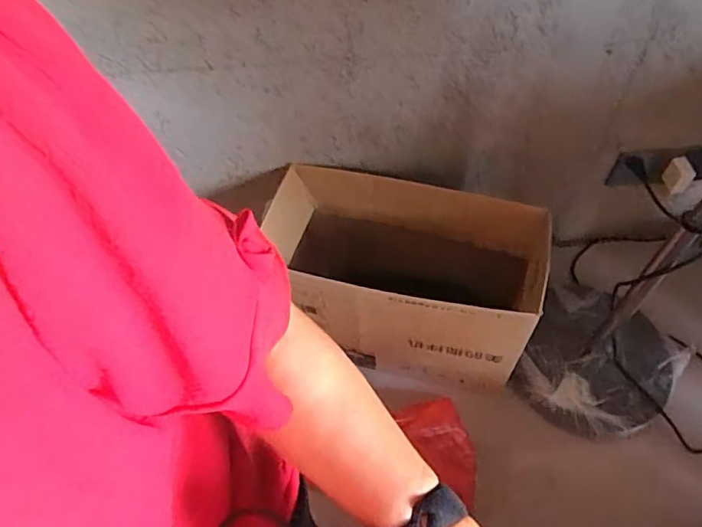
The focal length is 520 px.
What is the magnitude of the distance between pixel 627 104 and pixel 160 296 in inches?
33.10

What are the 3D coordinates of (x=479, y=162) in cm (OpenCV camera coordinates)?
(22.0, -17.3, 87.0)

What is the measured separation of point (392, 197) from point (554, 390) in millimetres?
451

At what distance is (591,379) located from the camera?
90.4 centimetres

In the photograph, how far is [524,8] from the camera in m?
0.66

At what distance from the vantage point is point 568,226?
109.5cm

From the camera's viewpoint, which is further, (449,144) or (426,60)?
(449,144)

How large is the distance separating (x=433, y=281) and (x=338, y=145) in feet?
1.18

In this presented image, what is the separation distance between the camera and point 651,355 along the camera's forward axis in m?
0.92

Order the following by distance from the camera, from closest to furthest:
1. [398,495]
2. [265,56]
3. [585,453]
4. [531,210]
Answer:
[398,495]
[265,56]
[531,210]
[585,453]

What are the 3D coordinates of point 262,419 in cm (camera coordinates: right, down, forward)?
(-4.7, 8.4, 28.3)

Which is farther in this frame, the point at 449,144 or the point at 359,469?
the point at 449,144

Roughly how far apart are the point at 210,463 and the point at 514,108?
0.68 m

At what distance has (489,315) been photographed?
0.72 metres

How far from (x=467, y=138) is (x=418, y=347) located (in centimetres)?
35.4

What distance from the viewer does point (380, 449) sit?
1.058ft

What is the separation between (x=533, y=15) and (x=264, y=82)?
1.225 ft

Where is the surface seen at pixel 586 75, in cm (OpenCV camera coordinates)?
(35.7, -28.5, 76.0)

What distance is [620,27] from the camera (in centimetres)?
70.6

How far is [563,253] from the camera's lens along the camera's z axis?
112.7 centimetres

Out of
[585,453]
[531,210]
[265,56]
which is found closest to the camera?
[265,56]

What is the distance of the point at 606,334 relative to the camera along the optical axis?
895 mm

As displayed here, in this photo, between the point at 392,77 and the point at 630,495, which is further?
the point at 630,495
